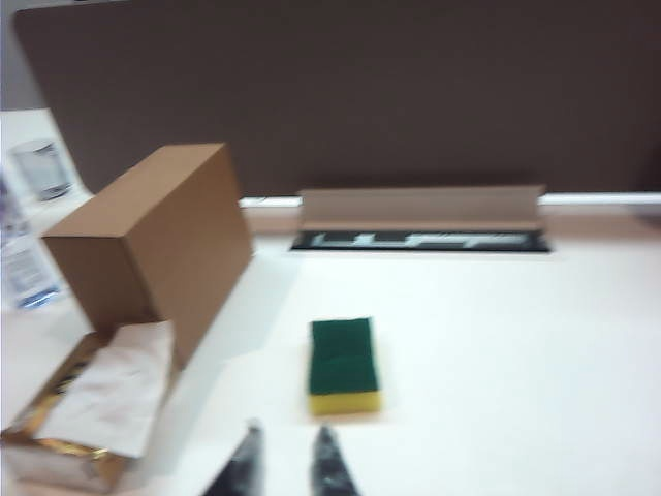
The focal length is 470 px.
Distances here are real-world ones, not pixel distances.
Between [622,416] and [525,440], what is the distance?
9.2 centimetres

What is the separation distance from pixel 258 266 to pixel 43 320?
28.5 centimetres

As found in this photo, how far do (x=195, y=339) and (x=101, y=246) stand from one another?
15.9 cm

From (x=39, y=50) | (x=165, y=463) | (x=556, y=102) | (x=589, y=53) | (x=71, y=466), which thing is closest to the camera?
(x=71, y=466)

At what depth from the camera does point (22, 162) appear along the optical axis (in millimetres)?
903

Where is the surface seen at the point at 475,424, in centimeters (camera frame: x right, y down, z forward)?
(12.6, 16.0, 42.6)

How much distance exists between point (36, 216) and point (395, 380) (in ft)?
2.529

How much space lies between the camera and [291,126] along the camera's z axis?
0.730m

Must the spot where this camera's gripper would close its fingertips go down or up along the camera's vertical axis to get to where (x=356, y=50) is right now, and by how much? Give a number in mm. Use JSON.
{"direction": "up", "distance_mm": 309}

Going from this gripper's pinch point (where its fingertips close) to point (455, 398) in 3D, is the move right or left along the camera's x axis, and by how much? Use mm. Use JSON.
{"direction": "right", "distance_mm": 123}

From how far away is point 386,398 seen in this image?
45.9 cm

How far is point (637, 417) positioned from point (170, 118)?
72.4 centimetres

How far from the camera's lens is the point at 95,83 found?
2.428ft

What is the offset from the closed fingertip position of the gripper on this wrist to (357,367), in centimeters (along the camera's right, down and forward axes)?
(3.0, 8.1, 36.2)

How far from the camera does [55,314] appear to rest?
625 millimetres

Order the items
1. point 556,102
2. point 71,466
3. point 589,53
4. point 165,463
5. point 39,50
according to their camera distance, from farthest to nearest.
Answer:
point 39,50
point 556,102
point 589,53
point 165,463
point 71,466

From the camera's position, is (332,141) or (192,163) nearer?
(192,163)

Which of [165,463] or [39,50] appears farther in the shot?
[39,50]

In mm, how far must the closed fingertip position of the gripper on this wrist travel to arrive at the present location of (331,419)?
371

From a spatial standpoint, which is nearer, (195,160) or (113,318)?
(113,318)

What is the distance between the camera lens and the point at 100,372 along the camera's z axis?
1.431ft

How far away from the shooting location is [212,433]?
0.444 metres

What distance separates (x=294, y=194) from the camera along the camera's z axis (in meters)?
0.801

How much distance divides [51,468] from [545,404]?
438 millimetres

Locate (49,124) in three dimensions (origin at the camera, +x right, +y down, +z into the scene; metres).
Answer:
(-0.792, -0.336, 1.299)

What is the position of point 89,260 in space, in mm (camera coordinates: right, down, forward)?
(-233, 14, 445)

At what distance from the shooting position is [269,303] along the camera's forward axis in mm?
603
